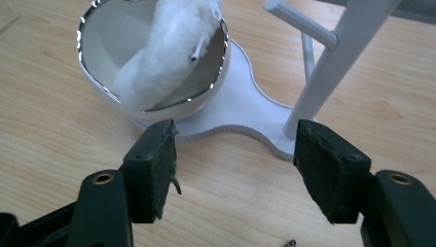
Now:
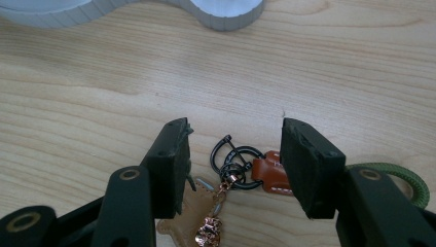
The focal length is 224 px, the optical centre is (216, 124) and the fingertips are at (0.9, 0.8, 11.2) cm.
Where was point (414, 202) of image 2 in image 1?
out of view
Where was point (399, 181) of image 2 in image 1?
out of view
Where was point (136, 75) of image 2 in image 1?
[226, 183]
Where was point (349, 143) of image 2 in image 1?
out of view
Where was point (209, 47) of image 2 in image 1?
[277, 170]
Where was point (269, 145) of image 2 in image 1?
out of view
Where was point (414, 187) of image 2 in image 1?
out of view
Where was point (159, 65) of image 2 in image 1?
[243, 178]
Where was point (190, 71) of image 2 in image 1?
[264, 186]
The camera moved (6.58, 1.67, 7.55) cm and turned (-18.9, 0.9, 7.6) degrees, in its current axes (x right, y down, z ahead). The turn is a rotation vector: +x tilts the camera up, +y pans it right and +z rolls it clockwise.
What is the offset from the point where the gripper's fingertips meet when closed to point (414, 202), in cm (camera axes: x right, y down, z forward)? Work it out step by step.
Match in image 1: out of view, so can't triangulate
Depth ~ 13.4 cm
Right of the camera ~ 12.0 cm
Down from the camera ~ 4.7 cm
Offset = (right, down, depth) - fingertips = (12.0, 4.7, 13.4) - (0.9, 0.8, 11.2) = (11.1, 3.9, 2.2) cm
Between the fingers? no
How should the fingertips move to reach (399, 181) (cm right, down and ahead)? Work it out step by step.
Match in image 1: out of view, so can't triangulate
Depth ~ 14.2 cm
Right of the camera = (x - centre x) * depth / focal length = (399 - 216) * 14.2 / 224 = 11.6 cm
Down from the camera = (y - centre y) * depth / focal length = (181 - 124) * 14.2 / 224 = 3.6 cm
Offset = (right, down, depth) - fingertips = (11.6, 3.6, 14.2) - (0.9, 0.8, 11.2) = (10.7, 2.8, 3.0) cm
Between the fingers? no
